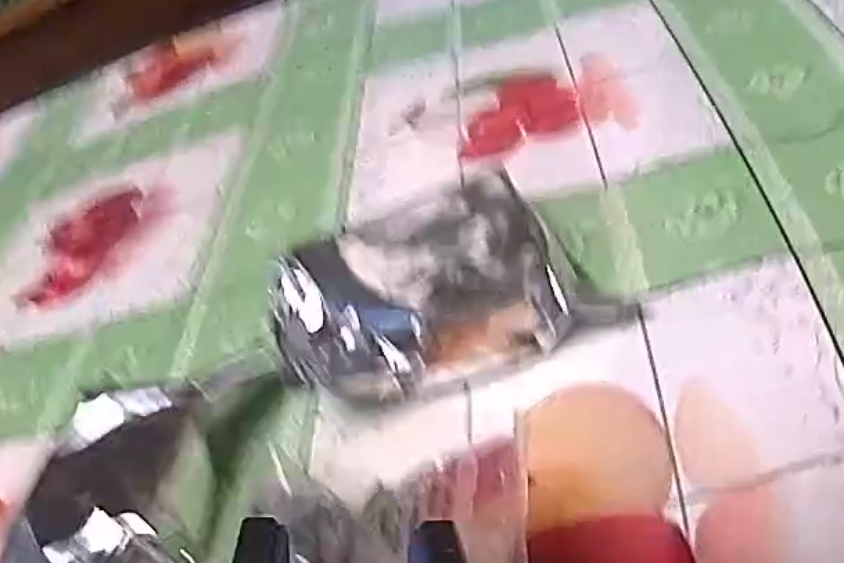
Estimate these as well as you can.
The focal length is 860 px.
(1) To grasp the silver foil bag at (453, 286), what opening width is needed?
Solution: 0.079 m
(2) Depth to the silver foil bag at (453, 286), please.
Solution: 0.219 m
